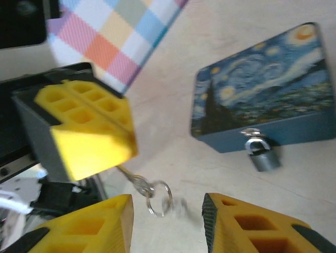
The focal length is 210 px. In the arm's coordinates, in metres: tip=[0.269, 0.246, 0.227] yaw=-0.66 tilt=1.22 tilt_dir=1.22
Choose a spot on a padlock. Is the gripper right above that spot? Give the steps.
Padlock: at (260, 154)
Spot straight below the gripper: (294, 249)
Gap right in the picture: about 0.004 m
Gap up in the picture: about 0.104 m
Picture right, in the arm's axes = (cos(yaw), sin(yaw)) = (cos(-0.66), sin(-0.66)) = (0.790, -0.613)
Picture up, in the arm's axes = (-sin(yaw), cos(yaw)) = (0.613, 0.790)
Move = gap right * picture right + gap up * picture up = 0.004 * (0.790, -0.613) + 0.104 * (0.613, 0.790) = (0.067, 0.080) m
Goal = tip + move = (0.269, 0.246) + (0.067, 0.080) = (0.336, 0.326) m
Length of the move = sqrt(0.067^2 + 0.080^2) = 0.104 m
Lined up (within 0.02 m)? 0.104 >= 0.02, so no
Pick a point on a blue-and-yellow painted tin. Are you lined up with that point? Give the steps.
Blue-and-yellow painted tin: at (262, 92)
Spot straight below the gripper: (294, 249)
Gap right in the picture: about 0.038 m (as if seen from straight overhead; perspective puts the point's pixel left of the landing spot)
Gap up in the picture: about 0.156 m
Picture right, in the arm's axes = (cos(yaw), sin(yaw)) = (cos(-0.66), sin(-0.66)) = (0.790, -0.613)
Picture up, in the arm's axes = (-sin(yaw), cos(yaw)) = (0.613, 0.790)
Move = gap right * picture right + gap up * picture up = 0.038 * (0.790, -0.613) + 0.156 * (0.613, 0.790) = (0.126, 0.100) m
Goal = tip + move = (0.269, 0.246) + (0.126, 0.100) = (0.395, 0.346) m
Length of the move = sqrt(0.126^2 + 0.100^2) = 0.161 m
Lined up (within 0.02 m)? 0.161 >= 0.02, so no
